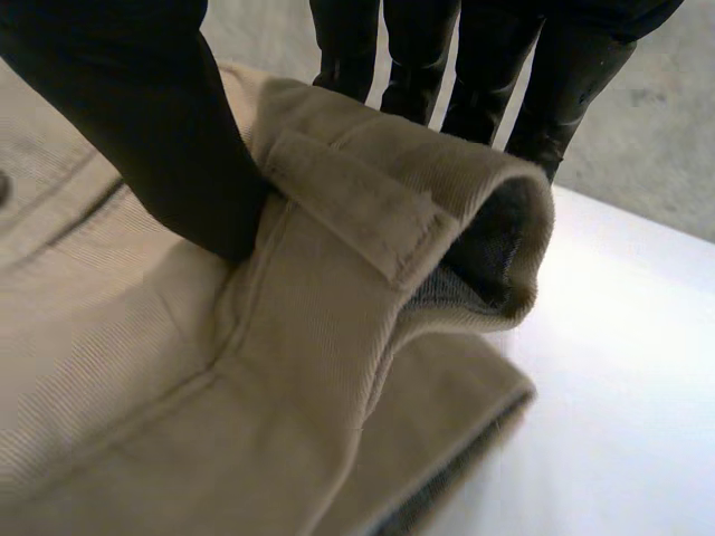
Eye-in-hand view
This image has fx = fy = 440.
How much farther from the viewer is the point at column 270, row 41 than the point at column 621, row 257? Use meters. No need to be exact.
0.14m.
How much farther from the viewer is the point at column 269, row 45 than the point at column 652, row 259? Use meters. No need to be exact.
0.14m.
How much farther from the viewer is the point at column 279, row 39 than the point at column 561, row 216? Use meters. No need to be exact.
0.10m.
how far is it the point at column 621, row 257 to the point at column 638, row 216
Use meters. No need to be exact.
0.11m.
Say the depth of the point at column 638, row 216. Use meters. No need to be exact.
0.47m.
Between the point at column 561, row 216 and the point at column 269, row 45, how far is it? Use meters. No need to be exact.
0.39m.
